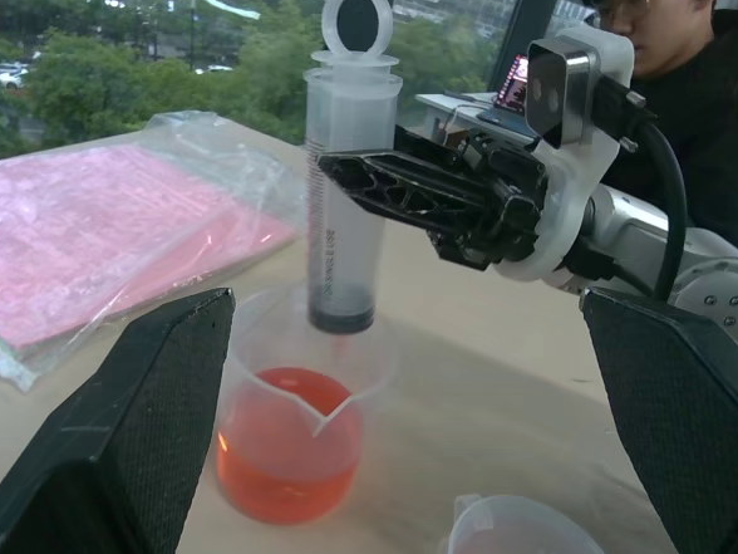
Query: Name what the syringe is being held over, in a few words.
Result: A clear beaker of red-orange liquid
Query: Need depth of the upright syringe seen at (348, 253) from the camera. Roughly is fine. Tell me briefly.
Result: The camera is 24cm from the upright syringe seen at (348, 253).
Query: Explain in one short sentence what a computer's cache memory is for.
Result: Cache memory keeps frequently used data close to the processor so it can be reached faster.
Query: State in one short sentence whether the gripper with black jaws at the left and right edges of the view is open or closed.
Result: The gripper is open.
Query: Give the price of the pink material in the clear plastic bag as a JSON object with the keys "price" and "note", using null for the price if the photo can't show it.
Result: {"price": null, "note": "The price can't be told from the photo."}
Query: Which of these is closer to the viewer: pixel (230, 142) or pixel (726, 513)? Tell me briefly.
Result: That's pixel (726, 513).
